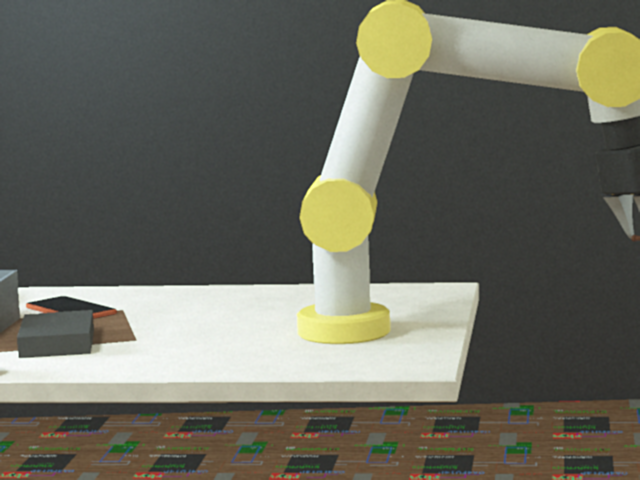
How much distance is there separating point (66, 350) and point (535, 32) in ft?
2.573

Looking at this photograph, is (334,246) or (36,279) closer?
(334,246)

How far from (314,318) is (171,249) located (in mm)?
2654

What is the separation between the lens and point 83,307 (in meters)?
2.703

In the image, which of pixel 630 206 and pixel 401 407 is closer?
pixel 630 206

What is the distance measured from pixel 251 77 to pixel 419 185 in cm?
57.2

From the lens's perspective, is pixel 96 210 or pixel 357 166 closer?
pixel 357 166

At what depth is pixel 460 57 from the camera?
2377mm

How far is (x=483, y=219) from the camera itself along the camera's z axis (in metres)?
5.018

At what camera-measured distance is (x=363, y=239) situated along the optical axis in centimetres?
241.4

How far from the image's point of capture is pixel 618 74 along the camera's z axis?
2.348 metres

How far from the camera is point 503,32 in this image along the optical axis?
93.59 inches

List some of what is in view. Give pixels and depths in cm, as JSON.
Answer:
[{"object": "phone", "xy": [70, 305], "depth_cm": 272.1}]

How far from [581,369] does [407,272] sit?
58.5 cm

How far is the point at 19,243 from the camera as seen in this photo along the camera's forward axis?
5076 mm

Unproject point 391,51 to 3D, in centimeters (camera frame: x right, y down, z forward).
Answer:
(9.7, -25.6, 236.4)

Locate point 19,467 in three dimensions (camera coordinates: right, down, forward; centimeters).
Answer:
(-80.9, 61.2, 468.9)

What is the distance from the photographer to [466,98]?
4.957 m
